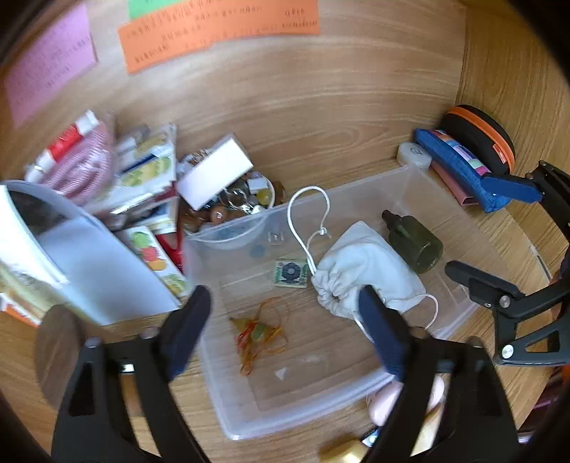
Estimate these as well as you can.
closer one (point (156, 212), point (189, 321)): Point (189, 321)
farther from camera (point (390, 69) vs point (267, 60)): Point (390, 69)
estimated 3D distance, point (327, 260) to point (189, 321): 0.139 meters
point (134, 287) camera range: 0.173 meters
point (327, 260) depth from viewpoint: 0.194 meters
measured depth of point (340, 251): 0.190 meters
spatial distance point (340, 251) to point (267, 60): 0.212 meters
